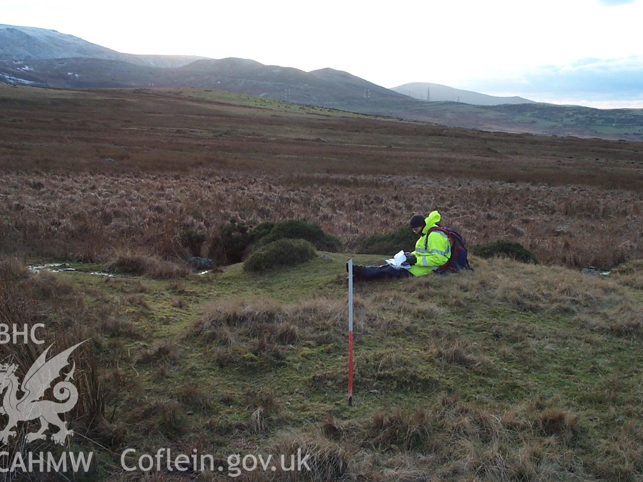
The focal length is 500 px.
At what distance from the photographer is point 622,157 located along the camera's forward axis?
50.7 meters

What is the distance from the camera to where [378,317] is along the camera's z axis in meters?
6.68

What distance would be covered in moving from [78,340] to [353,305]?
3677 mm

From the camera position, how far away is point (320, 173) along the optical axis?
30.0 meters

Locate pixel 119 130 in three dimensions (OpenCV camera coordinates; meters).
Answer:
(-17.66, -9.66, 44.15)

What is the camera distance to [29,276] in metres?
7.04

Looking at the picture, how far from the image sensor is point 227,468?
12.5ft

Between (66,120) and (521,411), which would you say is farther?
(66,120)

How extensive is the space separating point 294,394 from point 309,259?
5090mm

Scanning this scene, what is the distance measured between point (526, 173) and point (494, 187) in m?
7.71

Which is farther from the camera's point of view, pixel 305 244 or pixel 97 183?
pixel 97 183

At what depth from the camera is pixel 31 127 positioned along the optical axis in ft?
131

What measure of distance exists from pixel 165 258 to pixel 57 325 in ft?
19.3

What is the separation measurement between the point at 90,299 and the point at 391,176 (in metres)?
25.9

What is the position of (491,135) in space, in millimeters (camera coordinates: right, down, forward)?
(24774, -15307, 71880)

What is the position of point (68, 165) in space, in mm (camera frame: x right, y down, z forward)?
(-12011, -3609, 24033)

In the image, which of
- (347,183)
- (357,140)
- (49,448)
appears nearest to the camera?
(49,448)

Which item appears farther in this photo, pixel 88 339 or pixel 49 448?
pixel 88 339

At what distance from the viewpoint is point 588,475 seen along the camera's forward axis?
12.4 ft

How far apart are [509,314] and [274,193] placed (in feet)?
52.9

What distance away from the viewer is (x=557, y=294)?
771cm

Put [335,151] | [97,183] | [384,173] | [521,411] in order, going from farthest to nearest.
[335,151] → [384,173] → [97,183] → [521,411]

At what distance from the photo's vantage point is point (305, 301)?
285 inches
